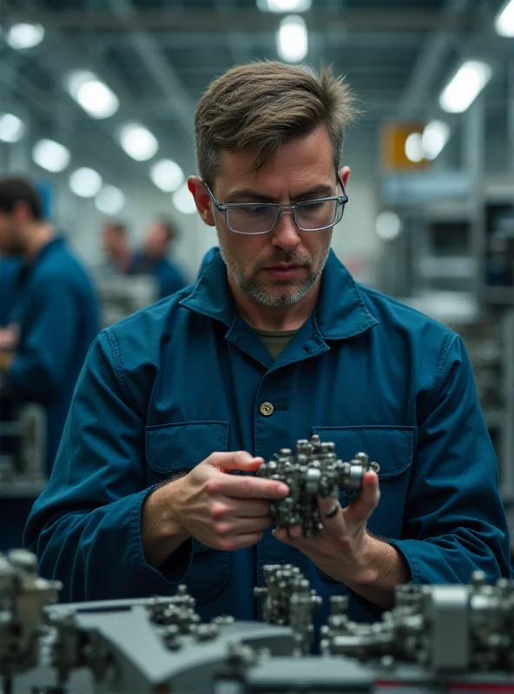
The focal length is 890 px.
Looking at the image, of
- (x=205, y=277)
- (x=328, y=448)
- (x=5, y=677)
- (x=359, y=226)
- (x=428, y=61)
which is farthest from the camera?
(x=359, y=226)

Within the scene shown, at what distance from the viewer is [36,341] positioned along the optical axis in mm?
3670

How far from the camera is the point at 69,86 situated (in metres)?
9.41

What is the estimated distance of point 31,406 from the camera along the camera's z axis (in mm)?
3820

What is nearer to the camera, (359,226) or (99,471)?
(99,471)

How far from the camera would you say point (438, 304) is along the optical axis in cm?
616

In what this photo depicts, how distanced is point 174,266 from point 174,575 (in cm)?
715

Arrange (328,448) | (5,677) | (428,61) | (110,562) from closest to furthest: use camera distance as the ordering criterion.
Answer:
(5,677) → (328,448) → (110,562) → (428,61)

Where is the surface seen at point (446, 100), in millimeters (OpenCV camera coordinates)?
(2145, -2793, 10070)

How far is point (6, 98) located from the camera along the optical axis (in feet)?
37.7

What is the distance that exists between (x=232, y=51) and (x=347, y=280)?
10.1 metres

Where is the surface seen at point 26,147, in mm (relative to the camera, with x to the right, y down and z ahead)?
(-3442, -2988, 13297)

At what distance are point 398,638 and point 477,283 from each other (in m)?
4.24

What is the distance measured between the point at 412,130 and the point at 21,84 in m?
5.97

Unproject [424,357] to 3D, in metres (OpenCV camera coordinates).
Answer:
(0.29, 0.02, 1.55)

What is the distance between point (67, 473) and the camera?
59.4 inches

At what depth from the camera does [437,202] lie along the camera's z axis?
21.9ft

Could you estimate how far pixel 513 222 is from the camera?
15.7 feet

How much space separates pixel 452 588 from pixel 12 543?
321 centimetres

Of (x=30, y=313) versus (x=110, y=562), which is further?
(x=30, y=313)

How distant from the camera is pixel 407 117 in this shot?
48.0ft

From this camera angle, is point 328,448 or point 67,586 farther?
point 67,586

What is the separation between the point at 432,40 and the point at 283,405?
1020 cm
